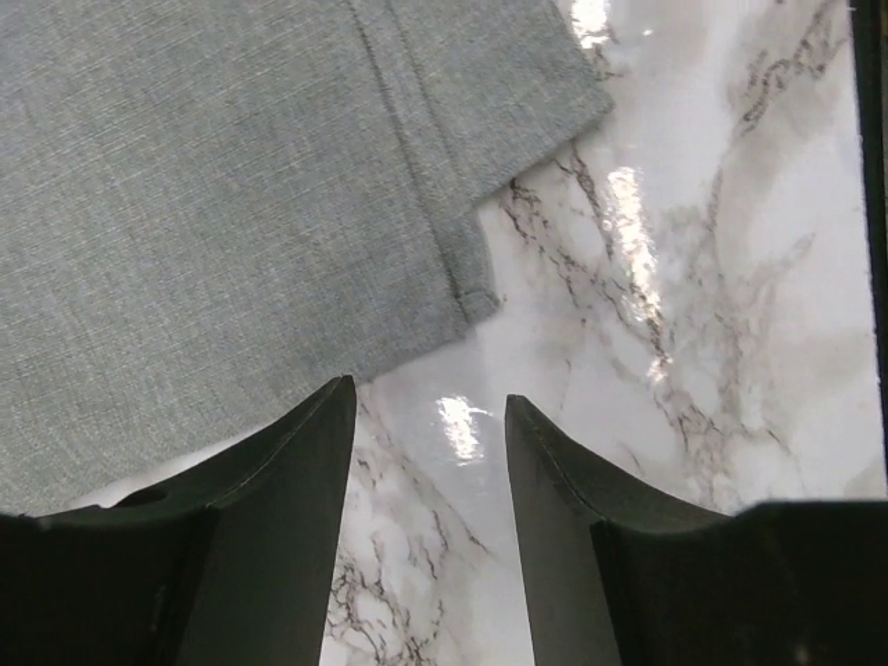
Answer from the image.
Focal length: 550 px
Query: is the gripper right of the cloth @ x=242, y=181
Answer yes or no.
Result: Yes.
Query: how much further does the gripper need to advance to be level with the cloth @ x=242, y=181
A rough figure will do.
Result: Around 6 centimeters.
